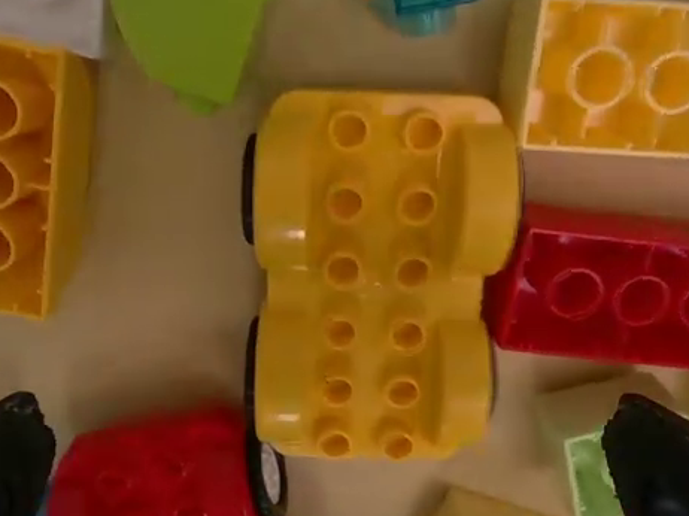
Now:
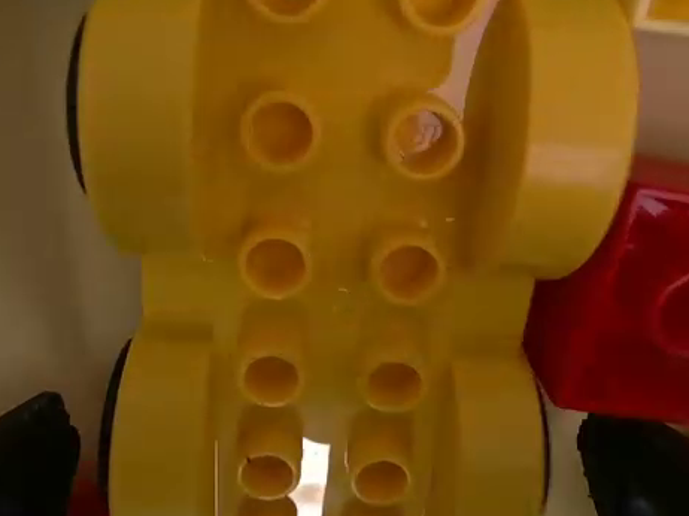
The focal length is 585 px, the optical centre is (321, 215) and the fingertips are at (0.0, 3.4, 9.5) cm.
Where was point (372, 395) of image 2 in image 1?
[395, 343]
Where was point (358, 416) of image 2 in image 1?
[388, 356]
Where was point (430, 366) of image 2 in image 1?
[426, 325]
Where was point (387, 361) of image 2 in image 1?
[403, 323]
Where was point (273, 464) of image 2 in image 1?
[340, 385]
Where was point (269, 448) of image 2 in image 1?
[338, 374]
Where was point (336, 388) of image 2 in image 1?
[375, 340]
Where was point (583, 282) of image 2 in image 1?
[508, 277]
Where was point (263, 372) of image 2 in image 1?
[336, 330]
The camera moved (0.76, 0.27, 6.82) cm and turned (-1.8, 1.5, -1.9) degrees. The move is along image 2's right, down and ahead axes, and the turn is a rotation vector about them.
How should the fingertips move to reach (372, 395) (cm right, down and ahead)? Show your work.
In image 1: (395, 343)
Lens distortion: small
With the camera's turn undone = (395, 343) rotated by (1.8, -1.5, 1.9) degrees = (375, 326)
Disparity in y = 326 - 395 = -69 px
Pixels from centre = 326 - 215 = 111 px
Depth = (focal length * move down - pixels from centre * move ahead) / disparity = (585 * 0.27 - 111 * 6.82) / (-69) = (157.95 - 757.02) / (-69) = -599.07 / (-69) = 8.7 cm
Right of the camera = (x - centre x) * depth / focal length = (372 - 321) * 8.7 / 585 = 0.8 cm
Down from the camera = (y - centre y) * depth / focal length = (395 - 215) * 8.7 / 585 = 2.7 cm
From the fingertips = (right, down, depth) - fingertips = (0.8, 2.7, 8.7) - (0.0, 3.4, 9.5) = (0.8, -0.7, -0.8) cm
Is that point where the fingertips would close? maybe
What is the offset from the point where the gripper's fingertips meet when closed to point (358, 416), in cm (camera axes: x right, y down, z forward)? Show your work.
In image 1: (388, 356)
Lens distortion: small
With the camera's turn undone = (388, 356) rotated by (1.8, -1.5, 1.9) degrees = (368, 338)
Disparity in y = 338 - 416 = -78 px
Pixels from centre = 338 - 215 = 123 px
Depth = (focal length * move down - pixels from centre * move ahead) / disparity = (585 * 0.27 - 123 * 6.82) / (-78) = (157.95 - 838.86) / (-78) = -680.91 / (-78) = 8.7 cm
Right of the camera = (x - centre x) * depth / focal length = (358 - 321) * 8.7 / 585 = 0.6 cm
Down from the camera = (y - centre y) * depth / focal length = (416 - 215) * 8.7 / 585 = 3.0 cm
From the fingertips = (right, down, depth) - fingertips = (0.6, 3.0, 8.7) - (0.0, 3.4, 9.5) = (0.6, -0.4, -0.8) cm
Is that point where the fingertips would close? yes
